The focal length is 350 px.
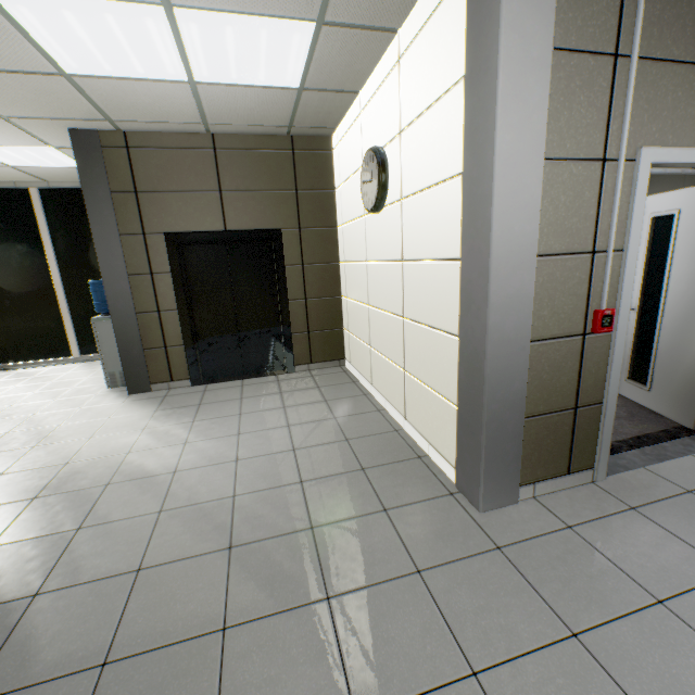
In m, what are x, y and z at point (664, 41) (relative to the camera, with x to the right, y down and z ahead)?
(1.71, -1.66, 1.88)

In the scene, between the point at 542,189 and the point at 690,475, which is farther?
the point at 690,475

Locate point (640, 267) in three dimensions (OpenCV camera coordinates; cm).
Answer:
(299, -81, 354)

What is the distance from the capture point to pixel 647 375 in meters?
3.55

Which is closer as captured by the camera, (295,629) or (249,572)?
(295,629)

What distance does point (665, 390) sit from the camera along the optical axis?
334cm

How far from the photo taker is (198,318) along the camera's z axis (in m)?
4.96

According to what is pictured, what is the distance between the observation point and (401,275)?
310 cm

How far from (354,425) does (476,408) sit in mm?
1631

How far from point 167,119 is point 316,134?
1.79m

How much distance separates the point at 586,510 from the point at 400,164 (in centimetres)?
285

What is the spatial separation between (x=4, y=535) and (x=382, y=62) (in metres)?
4.53

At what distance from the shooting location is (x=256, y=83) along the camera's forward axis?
325cm

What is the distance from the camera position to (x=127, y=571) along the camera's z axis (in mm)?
1982

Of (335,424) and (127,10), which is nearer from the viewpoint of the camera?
(127,10)

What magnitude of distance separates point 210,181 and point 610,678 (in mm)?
5463

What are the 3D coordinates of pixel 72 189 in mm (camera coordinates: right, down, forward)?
(-5128, -2943, 6473)

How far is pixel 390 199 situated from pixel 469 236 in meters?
1.34

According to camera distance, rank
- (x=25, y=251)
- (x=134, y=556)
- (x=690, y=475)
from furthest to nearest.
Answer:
(x=25, y=251) → (x=690, y=475) → (x=134, y=556)

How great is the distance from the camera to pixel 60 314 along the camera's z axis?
22.5 ft

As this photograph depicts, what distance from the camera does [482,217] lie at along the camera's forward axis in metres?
1.90

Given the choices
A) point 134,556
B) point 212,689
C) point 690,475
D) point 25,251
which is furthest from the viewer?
point 25,251

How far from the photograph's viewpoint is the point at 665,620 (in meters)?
1.56
